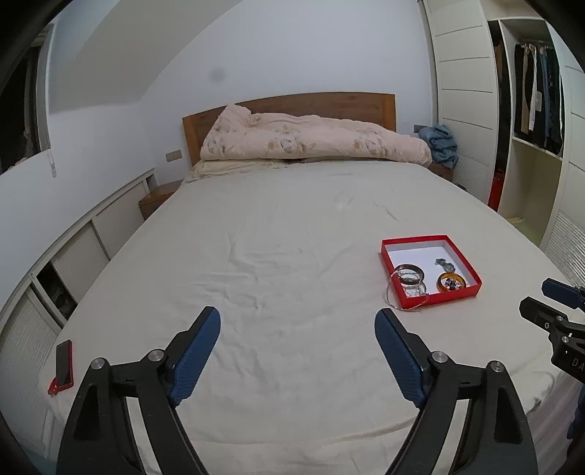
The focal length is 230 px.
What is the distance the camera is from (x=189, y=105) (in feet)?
4.930

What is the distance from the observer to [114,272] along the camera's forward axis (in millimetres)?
625

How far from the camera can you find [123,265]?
65.6 centimetres

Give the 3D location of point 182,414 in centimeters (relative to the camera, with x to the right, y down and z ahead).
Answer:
(-19.3, 27.6, 26.5)

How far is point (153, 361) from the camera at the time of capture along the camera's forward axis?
6.6cm

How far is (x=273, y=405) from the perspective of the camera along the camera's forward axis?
28.8 centimetres

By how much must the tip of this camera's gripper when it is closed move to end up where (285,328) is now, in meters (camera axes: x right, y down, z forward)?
(-0.025, 0.117, 0.285)

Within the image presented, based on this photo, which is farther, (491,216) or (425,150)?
(425,150)

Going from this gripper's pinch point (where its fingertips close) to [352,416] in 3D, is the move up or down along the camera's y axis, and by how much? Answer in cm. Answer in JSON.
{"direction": "down", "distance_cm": 21.2}

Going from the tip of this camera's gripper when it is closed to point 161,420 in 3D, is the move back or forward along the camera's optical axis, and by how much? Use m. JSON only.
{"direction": "back", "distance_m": 0.087}

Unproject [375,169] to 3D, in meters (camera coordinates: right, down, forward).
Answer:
(0.461, -0.477, 1.232)

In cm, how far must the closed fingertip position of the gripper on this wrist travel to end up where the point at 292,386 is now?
26.2

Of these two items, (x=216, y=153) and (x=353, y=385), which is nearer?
(x=353, y=385)

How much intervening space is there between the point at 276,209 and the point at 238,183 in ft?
1.674

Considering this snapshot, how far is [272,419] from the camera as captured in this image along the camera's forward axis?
0.268 m

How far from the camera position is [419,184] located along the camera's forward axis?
1.013 meters

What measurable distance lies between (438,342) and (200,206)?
3.522 feet

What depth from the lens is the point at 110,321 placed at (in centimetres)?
43.2

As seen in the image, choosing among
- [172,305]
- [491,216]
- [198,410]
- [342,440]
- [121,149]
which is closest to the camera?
[342,440]

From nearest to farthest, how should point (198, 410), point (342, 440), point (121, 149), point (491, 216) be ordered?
point (342, 440)
point (198, 410)
point (491, 216)
point (121, 149)

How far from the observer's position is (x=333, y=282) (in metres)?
0.505

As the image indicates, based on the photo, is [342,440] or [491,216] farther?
[491,216]

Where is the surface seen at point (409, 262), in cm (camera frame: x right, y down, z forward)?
(28.1, 3.4, 52.4)

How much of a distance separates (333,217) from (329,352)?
1.650 ft

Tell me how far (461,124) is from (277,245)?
6.204ft

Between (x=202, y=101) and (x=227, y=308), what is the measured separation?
73.12 inches

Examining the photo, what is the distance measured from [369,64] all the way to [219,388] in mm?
2233
